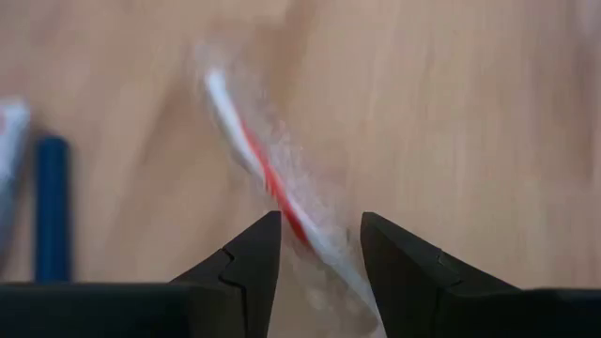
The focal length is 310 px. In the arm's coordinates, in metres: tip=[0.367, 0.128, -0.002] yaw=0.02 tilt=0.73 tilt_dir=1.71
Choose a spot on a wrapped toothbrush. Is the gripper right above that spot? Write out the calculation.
Wrapped toothbrush: at (281, 203)
Going straight down, the gripper lands at: (327, 227)
Gap right in the picture ~ -0.018 m
Gap up in the picture ~ 0.009 m
Picture right, in the arm's axes = (cos(yaw), sin(yaw)) = (cos(0.02), sin(0.02)) = (1.000, 0.020)
Picture up, in the arm's axes = (-sin(yaw), cos(yaw)) = (-0.020, 1.000)
Move = gap right * picture right + gap up * picture up = -0.018 * (1.000, 0.020) + 0.009 * (-0.020, 1.000) = (-0.018, 0.009) m
New position = tip + move = (0.367, 0.128) + (-0.018, 0.009) = (0.349, 0.137) m
Length of the move = sqrt((-0.018)**2 + 0.009**2) = 0.02012 m
Lined up (within 0.02 m)? 0.02012 >= 0.02, so no
